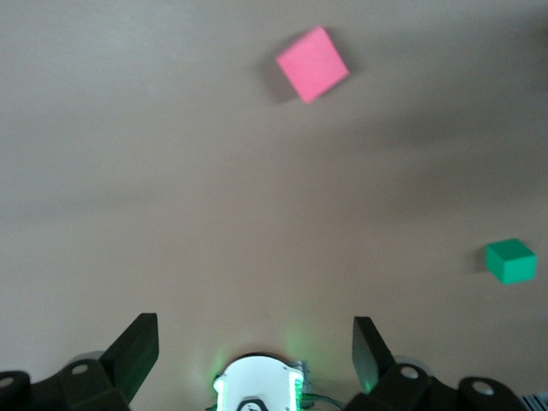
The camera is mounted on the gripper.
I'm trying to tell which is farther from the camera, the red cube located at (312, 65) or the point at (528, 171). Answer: I think the point at (528, 171).
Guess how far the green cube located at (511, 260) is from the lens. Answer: Looks like 52.2 centimeters.
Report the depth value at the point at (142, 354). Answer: Roughly 13.5 centimeters from the viewpoint.
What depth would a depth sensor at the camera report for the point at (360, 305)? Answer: Close to 62.0 centimeters.
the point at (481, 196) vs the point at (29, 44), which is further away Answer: The point at (481, 196), by depth.
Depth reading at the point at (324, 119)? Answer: 45.8 centimeters or so.
